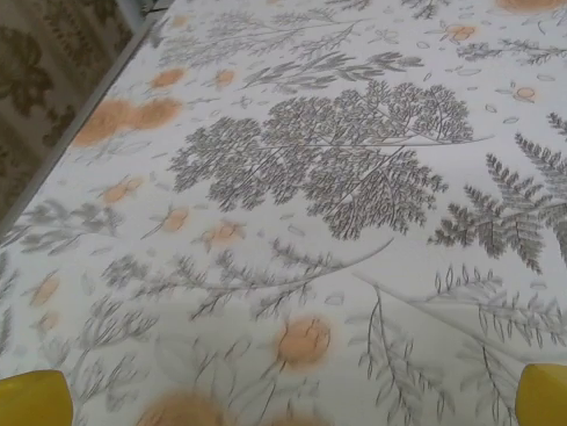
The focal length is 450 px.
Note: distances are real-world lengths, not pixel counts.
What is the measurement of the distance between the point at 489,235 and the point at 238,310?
0.337ft

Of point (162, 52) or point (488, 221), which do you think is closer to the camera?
point (488, 221)

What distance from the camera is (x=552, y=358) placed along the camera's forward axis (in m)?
0.140

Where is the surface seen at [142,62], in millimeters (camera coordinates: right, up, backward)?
(-106, 112, -338)

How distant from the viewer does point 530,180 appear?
186mm

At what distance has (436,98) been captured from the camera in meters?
0.232

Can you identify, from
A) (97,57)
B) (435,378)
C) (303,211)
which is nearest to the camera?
(435,378)

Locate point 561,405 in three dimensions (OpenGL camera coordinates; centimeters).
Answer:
(4.9, -3.4, -7.9)

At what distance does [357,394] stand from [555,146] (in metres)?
0.136

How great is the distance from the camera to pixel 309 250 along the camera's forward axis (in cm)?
19.1

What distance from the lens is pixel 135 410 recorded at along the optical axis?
0.163 m

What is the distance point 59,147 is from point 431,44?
24.6 centimetres

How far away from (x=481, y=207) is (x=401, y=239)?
0.035 metres

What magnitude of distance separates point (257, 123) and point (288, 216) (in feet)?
0.240

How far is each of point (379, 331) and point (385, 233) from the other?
43 millimetres

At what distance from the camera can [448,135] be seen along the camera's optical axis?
0.700 ft

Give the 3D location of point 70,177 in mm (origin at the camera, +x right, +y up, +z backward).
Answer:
(-126, 21, -266)

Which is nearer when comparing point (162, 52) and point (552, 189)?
point (552, 189)

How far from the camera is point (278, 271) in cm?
18.8

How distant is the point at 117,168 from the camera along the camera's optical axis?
26.0 centimetres

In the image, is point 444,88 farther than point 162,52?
No

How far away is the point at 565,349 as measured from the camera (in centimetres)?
14.1

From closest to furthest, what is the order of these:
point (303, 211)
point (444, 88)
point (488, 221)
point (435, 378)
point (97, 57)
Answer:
point (435, 378) → point (488, 221) → point (303, 211) → point (444, 88) → point (97, 57)
